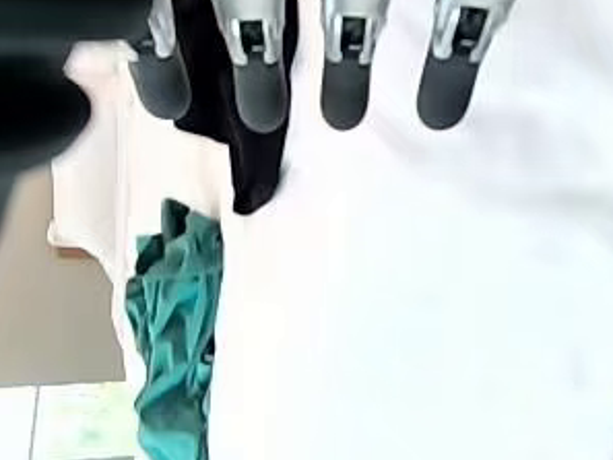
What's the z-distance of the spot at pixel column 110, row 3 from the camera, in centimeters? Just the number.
6.4

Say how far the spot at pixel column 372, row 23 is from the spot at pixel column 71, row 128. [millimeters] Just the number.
88

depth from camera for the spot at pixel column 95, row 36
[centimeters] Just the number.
6.4

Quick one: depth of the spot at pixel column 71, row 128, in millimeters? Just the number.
78

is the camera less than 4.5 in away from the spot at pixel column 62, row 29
Yes.

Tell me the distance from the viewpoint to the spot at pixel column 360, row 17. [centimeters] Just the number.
14.4

